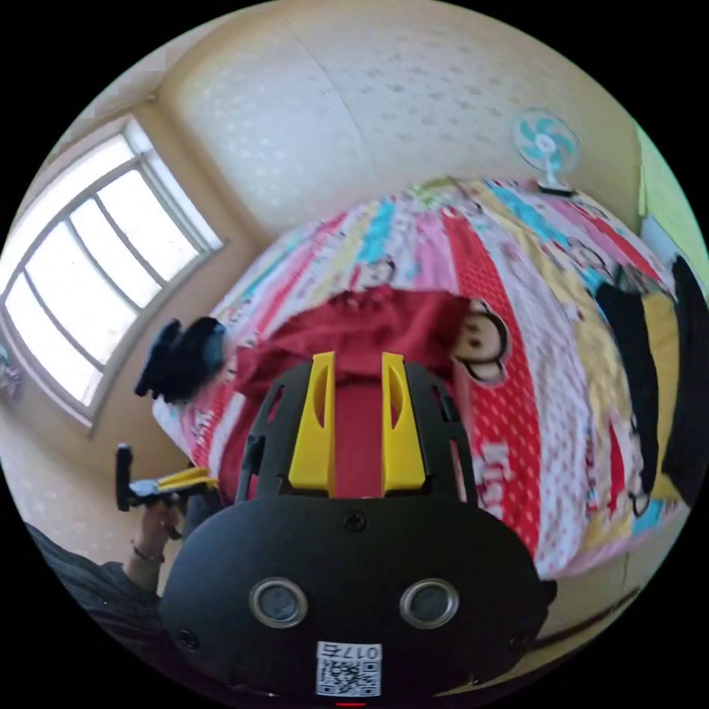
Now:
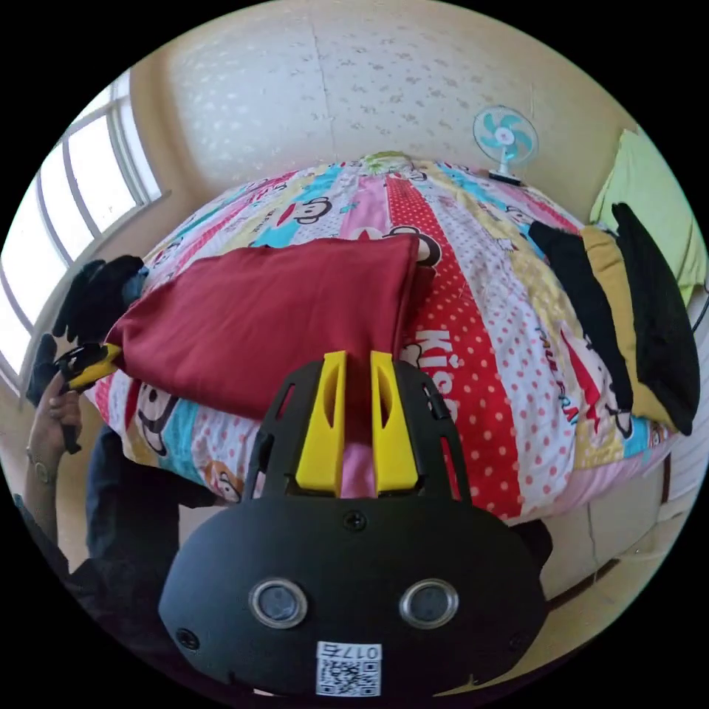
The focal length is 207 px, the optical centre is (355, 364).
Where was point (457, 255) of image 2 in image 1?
[525, 342]
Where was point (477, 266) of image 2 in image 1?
[543, 353]
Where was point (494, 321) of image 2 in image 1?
[551, 428]
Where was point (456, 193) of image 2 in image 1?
[516, 232]
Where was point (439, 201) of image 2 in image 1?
[503, 254]
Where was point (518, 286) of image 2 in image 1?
[580, 373]
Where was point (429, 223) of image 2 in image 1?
[497, 293]
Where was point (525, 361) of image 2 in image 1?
[568, 468]
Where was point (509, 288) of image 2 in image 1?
[571, 379]
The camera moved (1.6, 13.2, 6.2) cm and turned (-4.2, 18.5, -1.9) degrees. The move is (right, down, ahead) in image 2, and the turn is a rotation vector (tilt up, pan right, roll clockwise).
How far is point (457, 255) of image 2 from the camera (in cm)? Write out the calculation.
Same point in image 1: (525, 342)
Lens distortion: too large to triangulate
Estimated depth ≈ 30.2 cm
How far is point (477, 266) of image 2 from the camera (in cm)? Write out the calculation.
Same point in image 1: (543, 353)
Lens distortion: too large to triangulate
Estimated depth ≈ 28.7 cm
